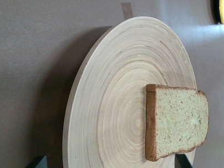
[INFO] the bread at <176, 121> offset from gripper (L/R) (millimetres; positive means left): -93
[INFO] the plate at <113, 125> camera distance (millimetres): 278
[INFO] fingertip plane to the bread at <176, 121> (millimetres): 187
